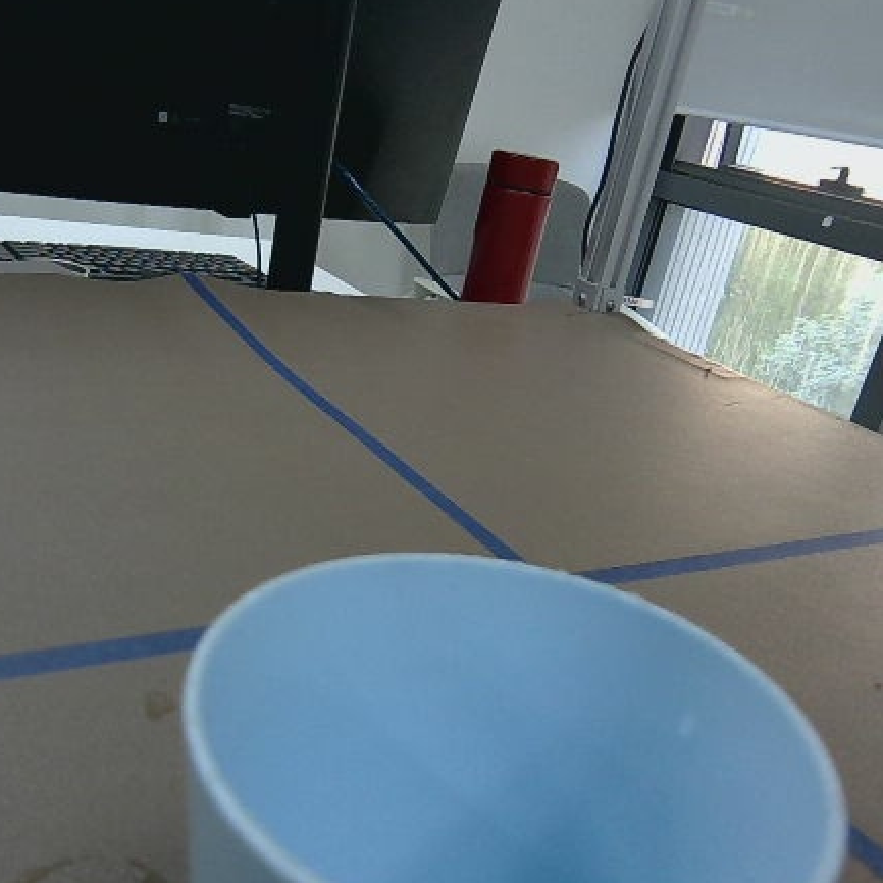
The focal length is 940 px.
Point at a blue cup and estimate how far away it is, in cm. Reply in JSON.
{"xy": [355, 753], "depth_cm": 17.7}
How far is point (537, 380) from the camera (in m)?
0.609
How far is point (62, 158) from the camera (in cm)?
71.2
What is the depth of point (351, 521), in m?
0.370
